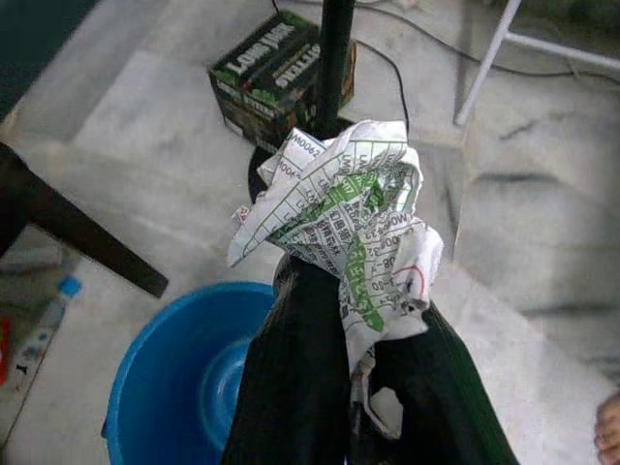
Operator: Which one is closer up, the spot at [219, 417] or the spot at [241, 143]?
Robot: That's the spot at [219, 417].
Operator: Which one is closer up, the spot at [73, 113] or the spot at [211, 70]?
Robot: That's the spot at [211, 70].
Operator: Which one is closer up, the spot at [272, 234] or the spot at [592, 305]?
Robot: That's the spot at [272, 234].
Operator: Are the camera and the spot at [488, 185] separated by more than 0.4m?
Robot: Yes
